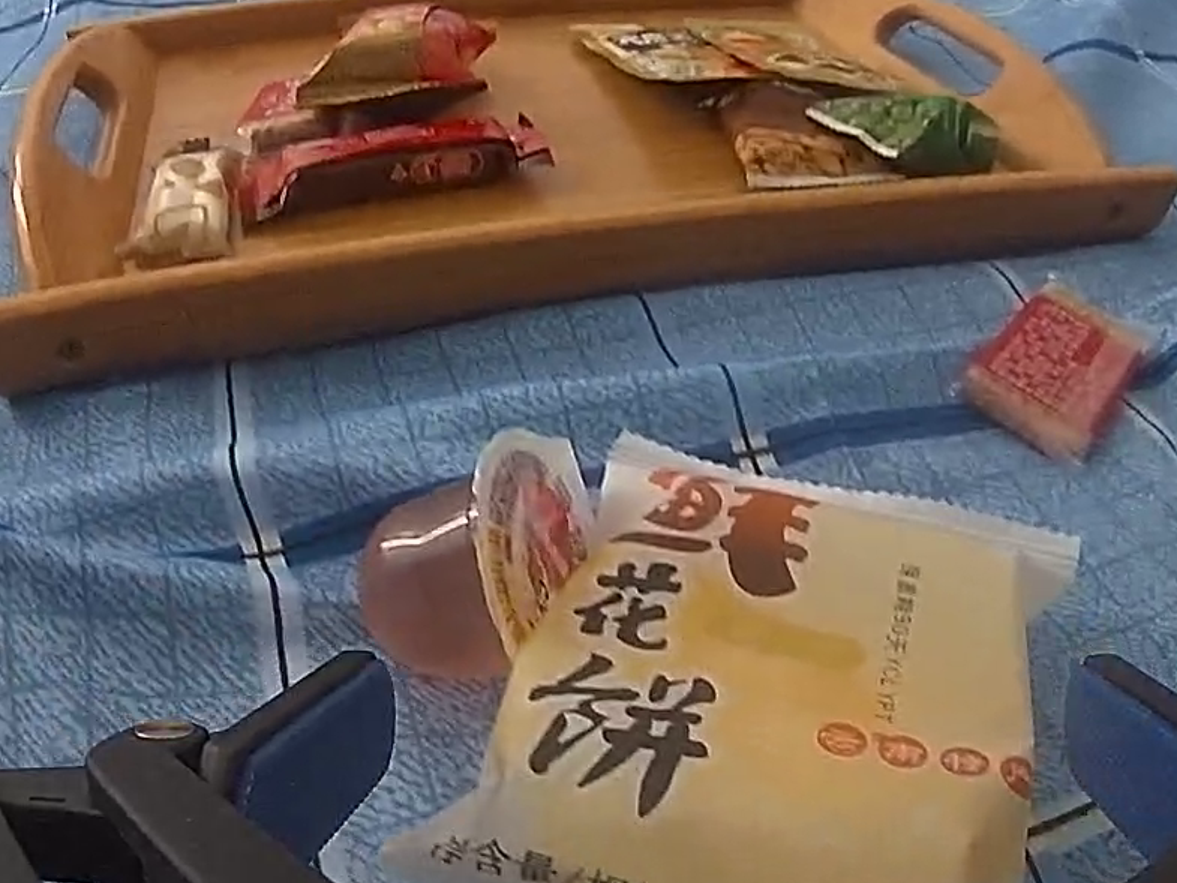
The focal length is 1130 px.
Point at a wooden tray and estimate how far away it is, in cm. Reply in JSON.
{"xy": [107, 324], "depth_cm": 24.0}
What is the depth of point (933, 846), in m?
0.140
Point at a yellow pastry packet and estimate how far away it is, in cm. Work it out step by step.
Pixel: (763, 736)
Endpoints: (510, 677), (1030, 791)
Span in pixels = sqrt((1030 - 510)^2 + (791 - 677)^2) = 532 px
Real span: about 7.8 cm
Distance = focal length * real span / span in pixels = 1130 * 7.8 / 532 = 16.6 cm
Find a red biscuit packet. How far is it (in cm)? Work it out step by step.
Pixel: (1056, 365)
Endpoints: (996, 333), (1115, 409)
Span in pixels = sqrt((1115 - 996)^2 + (409 - 333)^2) = 141 px
Real span: about 3.6 cm
Distance = focal length * real span / span in pixels = 1130 * 3.6 / 141 = 28.9 cm
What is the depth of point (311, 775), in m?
0.107
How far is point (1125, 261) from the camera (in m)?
0.347
